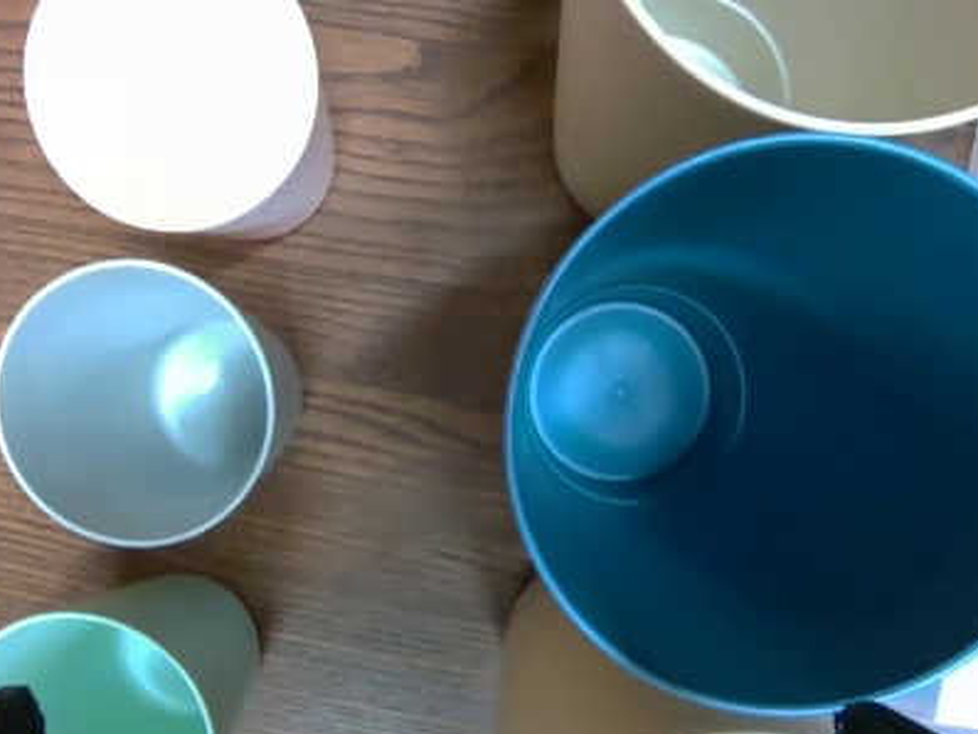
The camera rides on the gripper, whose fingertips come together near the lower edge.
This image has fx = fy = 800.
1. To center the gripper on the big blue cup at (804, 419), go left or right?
Right.
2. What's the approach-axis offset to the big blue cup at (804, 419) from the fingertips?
12.6 cm.
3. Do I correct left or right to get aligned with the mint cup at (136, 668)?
Left.
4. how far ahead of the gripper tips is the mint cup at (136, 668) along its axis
16.5 cm.
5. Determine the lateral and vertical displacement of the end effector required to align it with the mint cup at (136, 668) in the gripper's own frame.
Left by 11.7 cm and down by 13.8 cm.
